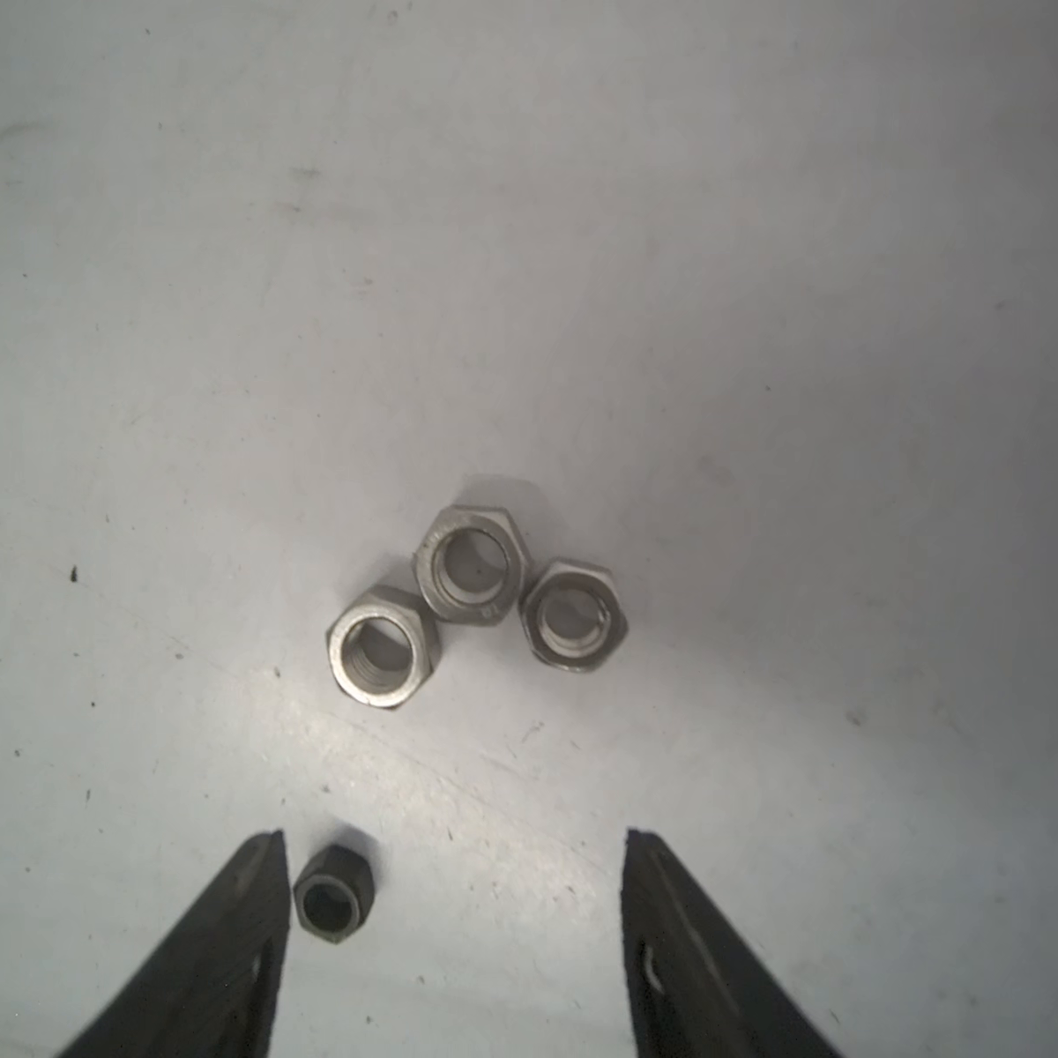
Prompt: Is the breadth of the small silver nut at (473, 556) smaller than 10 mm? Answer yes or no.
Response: no

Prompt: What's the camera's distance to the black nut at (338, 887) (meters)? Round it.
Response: 0.15 m.

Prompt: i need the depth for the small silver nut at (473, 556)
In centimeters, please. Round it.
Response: 14 cm or so.

